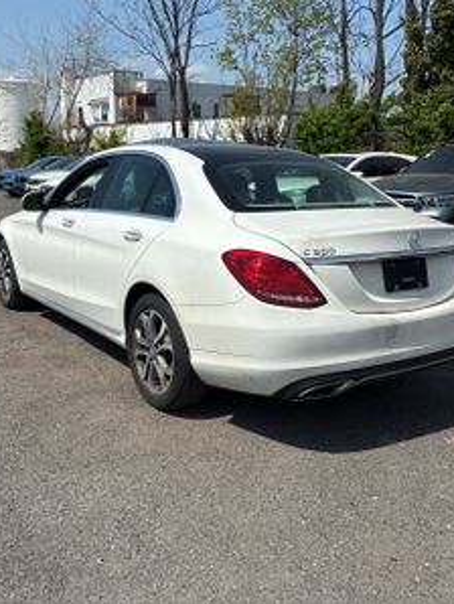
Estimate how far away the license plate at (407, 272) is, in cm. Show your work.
Edge pixels: (382, 274), (427, 274)
True size: about 21.7 cm
Size in pixels = 427 - 382 = 45 px
Focal length: about 610 px
Depth = focal length * true size / size in pixels = 610 * 21.7 / 45 = 294.2 cm
